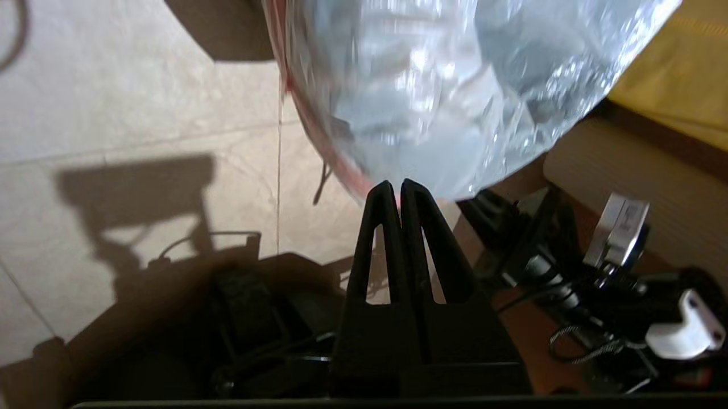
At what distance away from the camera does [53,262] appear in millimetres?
410

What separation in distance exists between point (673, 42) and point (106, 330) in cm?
85.0

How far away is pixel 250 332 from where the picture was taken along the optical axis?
0.487 metres

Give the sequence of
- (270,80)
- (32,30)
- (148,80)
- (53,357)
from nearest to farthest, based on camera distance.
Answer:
(32,30) < (148,80) < (270,80) < (53,357)

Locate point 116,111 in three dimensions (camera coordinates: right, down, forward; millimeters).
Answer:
(-235, -93, 351)

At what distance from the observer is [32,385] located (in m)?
0.502

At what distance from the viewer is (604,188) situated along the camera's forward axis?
0.652m

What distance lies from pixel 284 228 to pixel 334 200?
92 millimetres

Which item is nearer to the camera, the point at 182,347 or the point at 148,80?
the point at 148,80

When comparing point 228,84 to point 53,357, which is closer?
point 228,84

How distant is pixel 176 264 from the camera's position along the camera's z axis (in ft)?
1.678

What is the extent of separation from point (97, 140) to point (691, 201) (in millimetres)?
800

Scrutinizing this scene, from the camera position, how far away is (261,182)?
505mm

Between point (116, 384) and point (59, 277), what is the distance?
17.5 centimetres

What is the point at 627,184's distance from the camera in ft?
2.045

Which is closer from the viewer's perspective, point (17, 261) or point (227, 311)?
point (17, 261)

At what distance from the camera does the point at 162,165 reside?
41.1 centimetres

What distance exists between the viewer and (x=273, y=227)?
1.877 feet

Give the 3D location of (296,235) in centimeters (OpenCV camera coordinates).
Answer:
(-11.2, 4.5, 61.3)

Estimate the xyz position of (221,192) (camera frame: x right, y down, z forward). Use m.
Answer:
(-0.183, -0.020, 0.478)

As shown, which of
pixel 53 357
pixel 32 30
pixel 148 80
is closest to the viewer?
pixel 32 30

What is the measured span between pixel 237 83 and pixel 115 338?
1.362 ft

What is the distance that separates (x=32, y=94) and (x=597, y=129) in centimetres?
79.9
